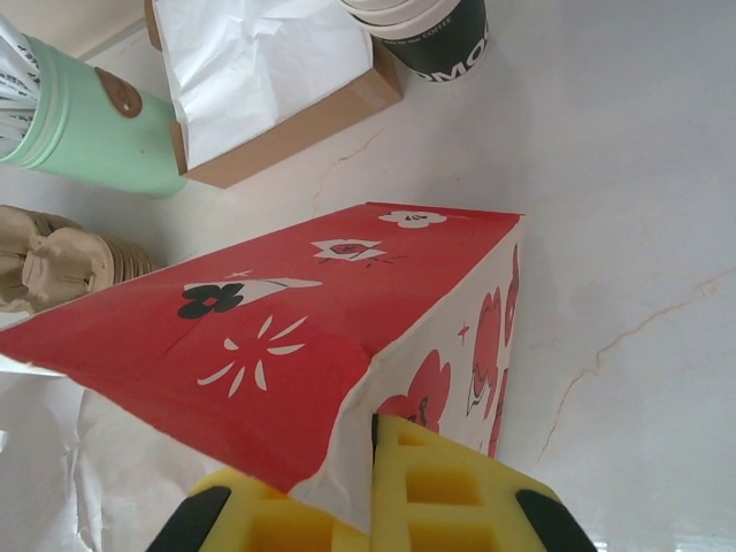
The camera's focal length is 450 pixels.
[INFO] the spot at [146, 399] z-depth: 76 mm.
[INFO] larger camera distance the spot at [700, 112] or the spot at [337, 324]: The spot at [700, 112].
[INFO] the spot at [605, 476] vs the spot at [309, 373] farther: The spot at [605, 476].
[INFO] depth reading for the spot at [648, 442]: 291 mm.
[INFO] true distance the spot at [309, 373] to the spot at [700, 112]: 328 mm.
